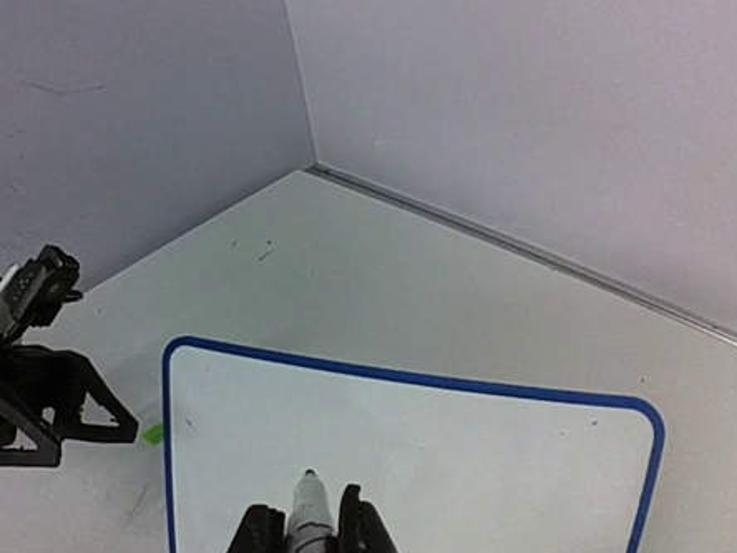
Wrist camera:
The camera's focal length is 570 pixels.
Which has more distance from the camera: the spot at (246, 502) or the marker @ (309, 518)? Use a full sentence.
Answer:
Between the marker @ (309, 518) and the spot at (246, 502), the more distant from the lens is the spot at (246, 502).
the depth at the spot at (656, 254)? Use a full sentence.
Answer:
The spot at (656, 254) lies at roughly 58.4 centimeters from the camera.
Which one is more distant from the lens: the spot at (317, 532) or the spot at (261, 190)? Use a full sentence.
Answer:
Comparing the spot at (261, 190) and the spot at (317, 532), the more distant object is the spot at (261, 190).
The marker @ (309, 518) to the spot at (553, 15), how far? Use a full sentence.
Answer:
Going straight from the marker @ (309, 518) to the spot at (553, 15) covers 56.5 centimeters.
the depth at the spot at (553, 15)? Use a full sentence.
Answer:
In this image, the depth of the spot at (553, 15) is roughly 52.2 centimeters.
